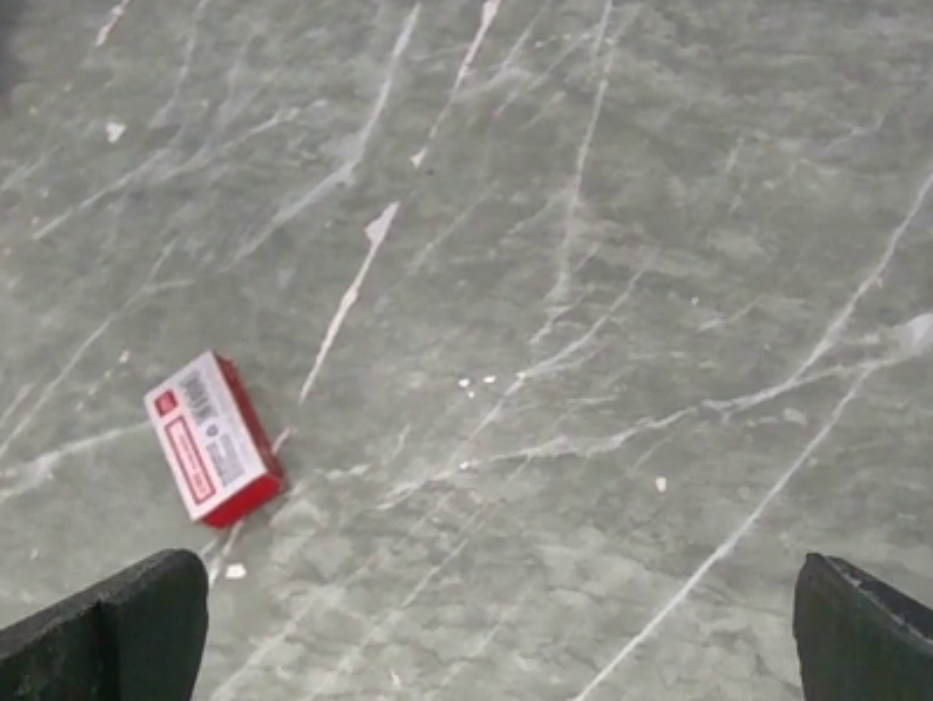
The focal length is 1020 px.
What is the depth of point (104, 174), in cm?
51.9
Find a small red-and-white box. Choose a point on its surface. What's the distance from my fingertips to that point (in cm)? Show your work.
Where the fingertips would meet: at (497, 580), depth ~ 14.9 cm
Small red-and-white box: at (198, 409), depth ~ 43.1 cm
Ahead = object depth - fingertip depth = 43.1 - 14.9 = 28.2 cm
Right of the fingertips ~ -13.8 cm
Down from the fingertips ~ -3.7 cm
Total distance = sqrt(ahead**2 + right**2 + down**2) = sqrt(28.2**2 + (-13.8)**2 + (-3.7)**2) = 31.6 cm
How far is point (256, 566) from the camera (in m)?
0.417
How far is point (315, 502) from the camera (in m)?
0.419
